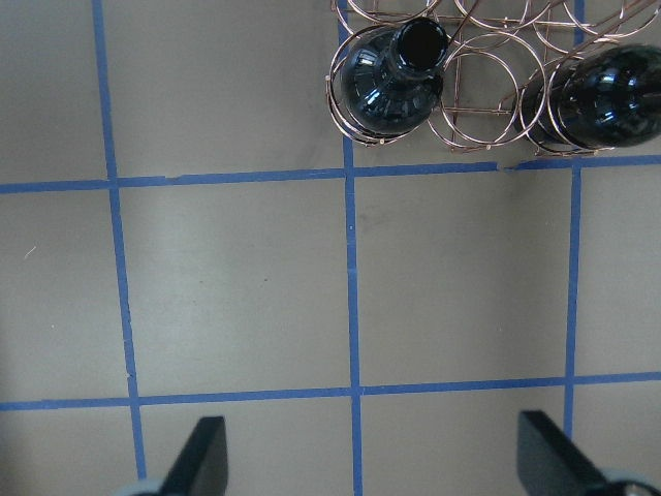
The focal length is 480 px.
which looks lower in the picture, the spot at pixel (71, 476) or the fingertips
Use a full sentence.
The spot at pixel (71, 476) is lower in the picture.
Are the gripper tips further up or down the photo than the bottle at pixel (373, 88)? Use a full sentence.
The gripper tips are further down in the photo.
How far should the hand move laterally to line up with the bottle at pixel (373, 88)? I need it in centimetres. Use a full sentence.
The left/right displacement of the bottle at pixel (373, 88) relative to the tool tip is 1.4 cm right.
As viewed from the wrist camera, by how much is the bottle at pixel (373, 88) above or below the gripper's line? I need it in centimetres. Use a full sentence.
The gripper's vertical error to the bottle at pixel (373, 88), expressed in its own frame, is 14.8 cm up.
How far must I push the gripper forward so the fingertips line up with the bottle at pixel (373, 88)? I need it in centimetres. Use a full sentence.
Looking down the gripper's axis, the fingertips are behind the bottle at pixel (373, 88) by 16.7 cm.
